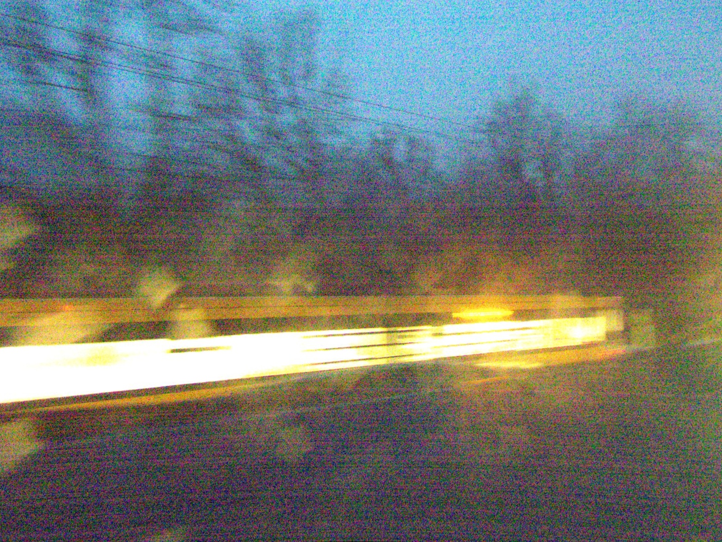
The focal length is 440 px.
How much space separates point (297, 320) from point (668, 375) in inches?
321

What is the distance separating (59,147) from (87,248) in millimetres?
3970

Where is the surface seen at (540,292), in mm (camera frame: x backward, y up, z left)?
(-16846, -790, -6831)

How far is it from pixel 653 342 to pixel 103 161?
20156 millimetres

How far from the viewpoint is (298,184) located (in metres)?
34.0

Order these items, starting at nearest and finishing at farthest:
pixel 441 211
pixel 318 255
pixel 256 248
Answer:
pixel 441 211 → pixel 318 255 → pixel 256 248

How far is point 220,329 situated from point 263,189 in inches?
963

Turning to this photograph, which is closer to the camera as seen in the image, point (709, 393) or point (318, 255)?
point (709, 393)

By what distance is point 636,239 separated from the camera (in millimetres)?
47778

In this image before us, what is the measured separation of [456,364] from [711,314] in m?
9.05

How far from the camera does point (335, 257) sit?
3324cm

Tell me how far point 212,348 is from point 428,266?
2259cm

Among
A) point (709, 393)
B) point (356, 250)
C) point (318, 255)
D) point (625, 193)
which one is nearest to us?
point (709, 393)

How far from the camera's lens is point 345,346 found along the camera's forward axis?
404 inches

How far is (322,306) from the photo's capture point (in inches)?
481

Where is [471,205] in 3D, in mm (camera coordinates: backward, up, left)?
(-32601, 4613, -8103)

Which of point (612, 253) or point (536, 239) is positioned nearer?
point (536, 239)

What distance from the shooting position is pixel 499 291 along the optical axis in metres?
15.8

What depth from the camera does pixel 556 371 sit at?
23.5 ft

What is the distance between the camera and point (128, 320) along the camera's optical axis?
32.2 ft

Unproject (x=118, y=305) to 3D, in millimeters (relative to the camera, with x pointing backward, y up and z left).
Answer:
(-9740, -726, 5293)

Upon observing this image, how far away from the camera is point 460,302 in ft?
48.5

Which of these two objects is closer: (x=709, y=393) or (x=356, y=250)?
(x=709, y=393)
